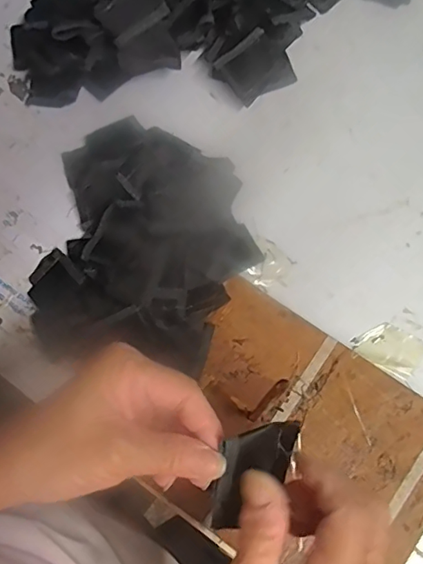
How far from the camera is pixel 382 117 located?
0.473 meters

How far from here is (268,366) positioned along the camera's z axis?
1.321 ft

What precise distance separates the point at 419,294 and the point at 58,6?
1.369 feet

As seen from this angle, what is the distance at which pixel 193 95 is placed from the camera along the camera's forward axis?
0.485m

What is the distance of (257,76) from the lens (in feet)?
1.533

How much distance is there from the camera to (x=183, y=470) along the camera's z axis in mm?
231

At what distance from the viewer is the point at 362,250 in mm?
438

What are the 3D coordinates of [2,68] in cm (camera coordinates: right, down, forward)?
(-19.9, -20.2, 49.8)

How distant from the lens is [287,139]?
0.465 meters

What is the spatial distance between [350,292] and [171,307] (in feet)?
0.503

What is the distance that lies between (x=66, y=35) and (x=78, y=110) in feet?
0.199

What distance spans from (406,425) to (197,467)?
0.225m

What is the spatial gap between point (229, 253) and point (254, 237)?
1.37 inches

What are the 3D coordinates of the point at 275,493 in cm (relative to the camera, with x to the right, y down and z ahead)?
(2.8, 9.3, 21.4)

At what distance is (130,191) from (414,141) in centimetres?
26.1

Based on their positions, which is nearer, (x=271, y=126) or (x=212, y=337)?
(x=212, y=337)

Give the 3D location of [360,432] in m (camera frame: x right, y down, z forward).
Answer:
(0.117, 0.118, 0.386)

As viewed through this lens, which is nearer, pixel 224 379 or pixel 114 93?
pixel 224 379

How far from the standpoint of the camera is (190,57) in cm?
49.6

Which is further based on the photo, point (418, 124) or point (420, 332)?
point (418, 124)

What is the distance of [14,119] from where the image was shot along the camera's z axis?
1.589 feet
